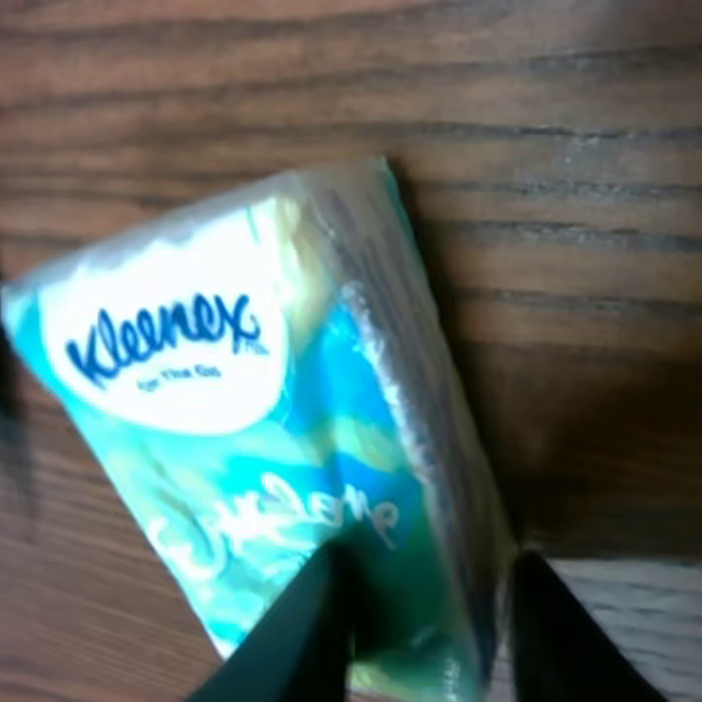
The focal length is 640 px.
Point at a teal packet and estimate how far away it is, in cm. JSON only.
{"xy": [229, 338], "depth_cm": 7.6}
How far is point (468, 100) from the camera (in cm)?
8.1
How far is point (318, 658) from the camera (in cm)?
7.1
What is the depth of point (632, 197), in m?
0.078
